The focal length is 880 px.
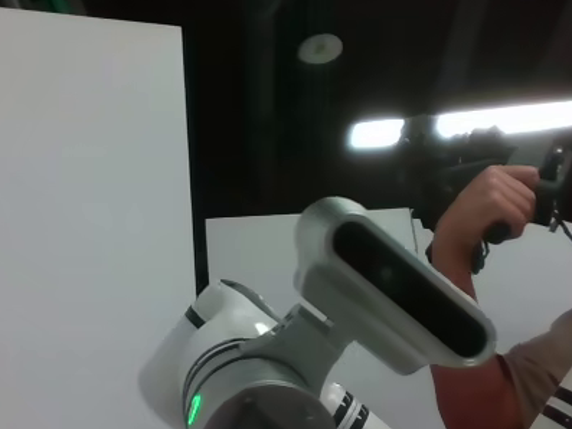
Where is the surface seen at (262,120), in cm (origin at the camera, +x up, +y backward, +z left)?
(48.1, -446.6, 11.7)

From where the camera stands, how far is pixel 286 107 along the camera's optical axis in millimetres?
4732

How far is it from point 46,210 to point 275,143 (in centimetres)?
382.8

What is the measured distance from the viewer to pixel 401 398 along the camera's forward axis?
1.488 meters

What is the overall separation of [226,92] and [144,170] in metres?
3.356

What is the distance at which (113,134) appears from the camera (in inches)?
41.07

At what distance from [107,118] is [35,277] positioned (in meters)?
0.224

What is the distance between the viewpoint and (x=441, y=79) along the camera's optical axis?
14.687 ft

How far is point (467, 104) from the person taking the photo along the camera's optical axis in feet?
15.150

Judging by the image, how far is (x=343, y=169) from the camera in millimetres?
5252

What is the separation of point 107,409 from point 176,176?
292mm

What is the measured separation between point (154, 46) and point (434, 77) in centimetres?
348.7

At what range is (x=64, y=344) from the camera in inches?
35.82

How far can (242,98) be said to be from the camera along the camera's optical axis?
4264 mm

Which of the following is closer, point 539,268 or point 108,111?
point 108,111

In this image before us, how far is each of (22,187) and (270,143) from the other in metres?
3.752

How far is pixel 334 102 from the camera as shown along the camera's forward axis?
4.675m

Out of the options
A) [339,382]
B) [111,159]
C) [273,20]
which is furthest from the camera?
[273,20]

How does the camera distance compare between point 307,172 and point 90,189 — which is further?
point 307,172

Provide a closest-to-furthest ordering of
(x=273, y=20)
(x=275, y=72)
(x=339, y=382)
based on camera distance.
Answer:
(x=339, y=382) < (x=273, y=20) < (x=275, y=72)

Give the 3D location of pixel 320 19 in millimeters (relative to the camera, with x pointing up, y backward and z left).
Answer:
(890, -4039, -156)

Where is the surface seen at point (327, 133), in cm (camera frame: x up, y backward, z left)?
(45.7, -494.9, -23.3)

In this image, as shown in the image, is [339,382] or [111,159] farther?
[339,382]
